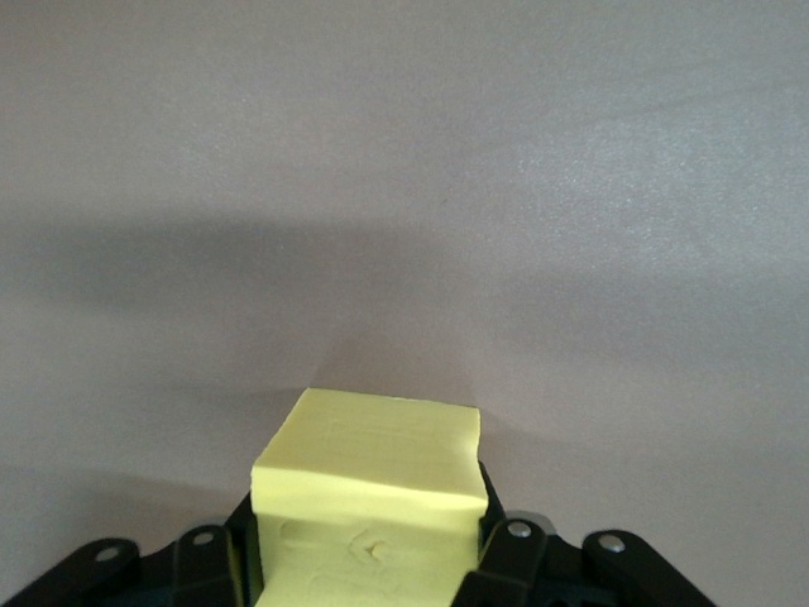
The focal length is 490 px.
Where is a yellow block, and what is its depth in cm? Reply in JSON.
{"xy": [369, 492], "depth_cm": 11.9}
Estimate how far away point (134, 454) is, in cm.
18.6
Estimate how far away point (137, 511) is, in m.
0.190
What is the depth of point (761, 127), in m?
0.153
